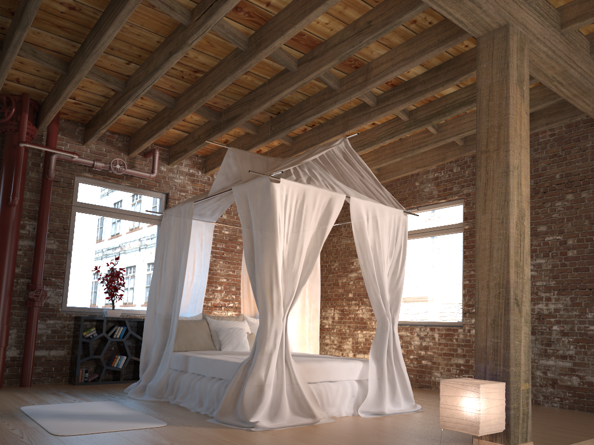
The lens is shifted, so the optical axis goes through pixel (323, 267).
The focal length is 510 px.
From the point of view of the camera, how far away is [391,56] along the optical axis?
198 inches

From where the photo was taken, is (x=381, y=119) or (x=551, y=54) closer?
(x=551, y=54)

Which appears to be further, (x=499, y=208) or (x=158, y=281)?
(x=158, y=281)

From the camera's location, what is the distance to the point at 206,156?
7.90 metres

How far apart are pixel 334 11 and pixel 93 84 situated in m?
2.96

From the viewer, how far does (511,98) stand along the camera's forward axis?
3747 mm

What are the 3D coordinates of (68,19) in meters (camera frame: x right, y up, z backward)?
(-2.30, 2.23, -4.60)

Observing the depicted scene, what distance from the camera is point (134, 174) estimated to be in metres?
6.80

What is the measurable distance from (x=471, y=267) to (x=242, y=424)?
4045 millimetres

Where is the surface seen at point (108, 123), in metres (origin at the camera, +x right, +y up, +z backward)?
(-2.57, 1.71, -6.11)

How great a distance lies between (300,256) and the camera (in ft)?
14.8

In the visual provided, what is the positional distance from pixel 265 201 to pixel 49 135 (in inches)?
141

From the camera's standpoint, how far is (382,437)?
3.90 m

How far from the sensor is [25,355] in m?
5.97

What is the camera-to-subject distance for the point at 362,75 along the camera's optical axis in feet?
17.5

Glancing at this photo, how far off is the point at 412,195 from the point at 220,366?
4.32 m

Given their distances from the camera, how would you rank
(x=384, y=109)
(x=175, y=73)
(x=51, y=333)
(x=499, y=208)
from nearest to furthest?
(x=499, y=208)
(x=175, y=73)
(x=384, y=109)
(x=51, y=333)

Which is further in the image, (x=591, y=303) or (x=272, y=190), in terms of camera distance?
(x=591, y=303)

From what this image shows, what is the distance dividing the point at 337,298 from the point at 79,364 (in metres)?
4.13

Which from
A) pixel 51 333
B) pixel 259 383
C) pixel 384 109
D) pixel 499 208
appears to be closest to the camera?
pixel 499 208

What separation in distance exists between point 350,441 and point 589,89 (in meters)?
3.87

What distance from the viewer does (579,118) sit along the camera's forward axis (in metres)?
5.97

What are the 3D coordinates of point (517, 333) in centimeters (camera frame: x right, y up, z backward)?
(137, -47, -359)
